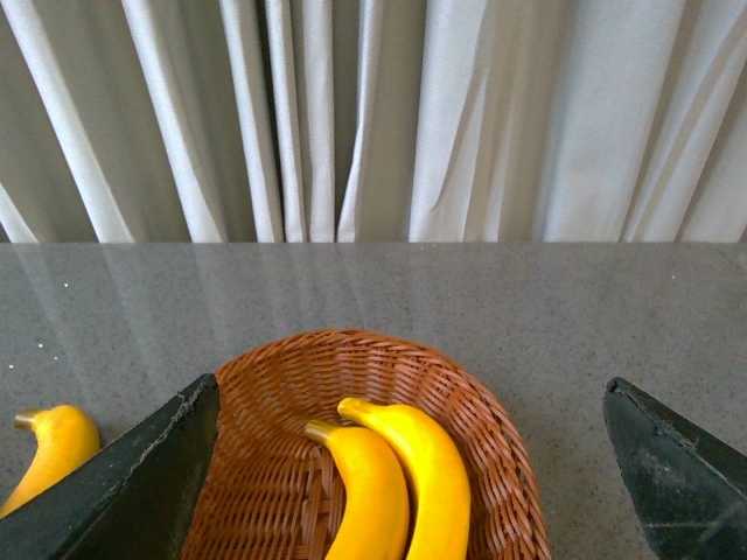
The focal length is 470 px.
### Estimate the gripper-frame move that brings the fingertips to the long banana located at column 428, row 455.
26 mm to the right, then 165 mm down, then 120 mm forward

### In the end effector's frame, what displacement reaches the wicker basket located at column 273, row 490?
78 mm to the left, then 214 mm down, then 130 mm forward

